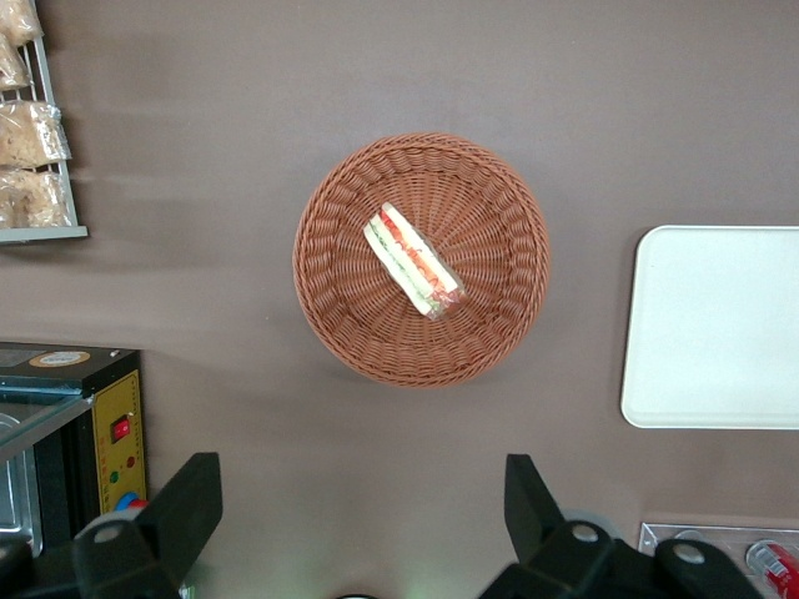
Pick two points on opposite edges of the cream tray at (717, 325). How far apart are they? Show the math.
Physical size: about 26.7 cm
Edges: (709, 226), (709, 428)
Apparent size = 428 - 226 = 202 px
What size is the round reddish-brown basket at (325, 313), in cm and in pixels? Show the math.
Physical size: about 29.3 cm
Edges: (292, 260), (549, 260)
Apparent size = 549 - 292 = 257 px
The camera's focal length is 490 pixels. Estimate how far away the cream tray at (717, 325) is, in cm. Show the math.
Distance from the camera = focal length * physical size / apparent size = 490 * 26.7 / 202 = 64.8 cm
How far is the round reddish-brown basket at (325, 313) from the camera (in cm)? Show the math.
Distance from the camera = focal length * physical size / apparent size = 490 * 29.3 / 257 = 55.9 cm
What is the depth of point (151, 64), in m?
0.570
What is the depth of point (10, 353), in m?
0.594
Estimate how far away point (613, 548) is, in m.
0.100
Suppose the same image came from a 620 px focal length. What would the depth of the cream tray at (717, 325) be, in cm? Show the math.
Distance from the camera = focal length * physical size / apparent size = 620 * 26.7 / 202 = 82.0 cm
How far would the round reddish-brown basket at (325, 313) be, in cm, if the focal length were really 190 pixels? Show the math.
Distance from the camera = focal length * physical size / apparent size = 190 * 29.3 / 257 = 21.7 cm
